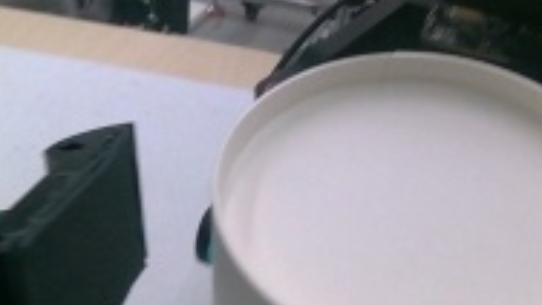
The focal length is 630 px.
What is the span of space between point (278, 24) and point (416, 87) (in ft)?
7.277

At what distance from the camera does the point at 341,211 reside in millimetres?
71

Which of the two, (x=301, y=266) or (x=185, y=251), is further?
(x=185, y=251)

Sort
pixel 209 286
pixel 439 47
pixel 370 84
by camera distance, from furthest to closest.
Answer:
pixel 209 286
pixel 439 47
pixel 370 84

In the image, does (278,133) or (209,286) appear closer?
(278,133)

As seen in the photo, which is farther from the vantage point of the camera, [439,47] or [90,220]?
[439,47]

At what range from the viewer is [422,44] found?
163 mm

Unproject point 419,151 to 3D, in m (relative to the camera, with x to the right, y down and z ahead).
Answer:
(0.018, 0.000, 0.076)

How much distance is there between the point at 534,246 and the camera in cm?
6.7

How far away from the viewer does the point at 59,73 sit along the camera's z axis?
1.500 feet

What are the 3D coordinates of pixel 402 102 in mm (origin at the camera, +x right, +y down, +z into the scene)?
(17, -7, 82)

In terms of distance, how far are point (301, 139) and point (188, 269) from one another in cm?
23.3

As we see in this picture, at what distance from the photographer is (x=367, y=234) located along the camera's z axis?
69 mm

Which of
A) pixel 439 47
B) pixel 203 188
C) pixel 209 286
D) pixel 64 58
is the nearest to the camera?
pixel 439 47

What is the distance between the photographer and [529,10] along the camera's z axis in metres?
0.145

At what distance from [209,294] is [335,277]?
231mm

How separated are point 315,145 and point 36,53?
448 mm

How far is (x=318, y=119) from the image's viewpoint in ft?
0.262

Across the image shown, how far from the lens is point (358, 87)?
8.4 centimetres

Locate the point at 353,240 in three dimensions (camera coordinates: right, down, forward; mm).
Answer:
(9, 10, 69)

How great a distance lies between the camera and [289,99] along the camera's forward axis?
3.20 inches

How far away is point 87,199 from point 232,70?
43.3 cm
